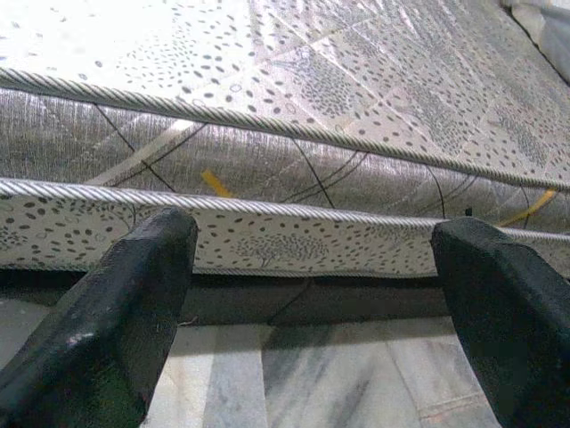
What's the range from the camera to pixel 430,414?
around 684 mm
Tell me the distance from the viewpoint to pixel 262,187.
around 311 mm
Pixel 375,268 is how far from the camera?
around 487 mm
What distance separates pixel 381,358 from the camera?
around 711 mm
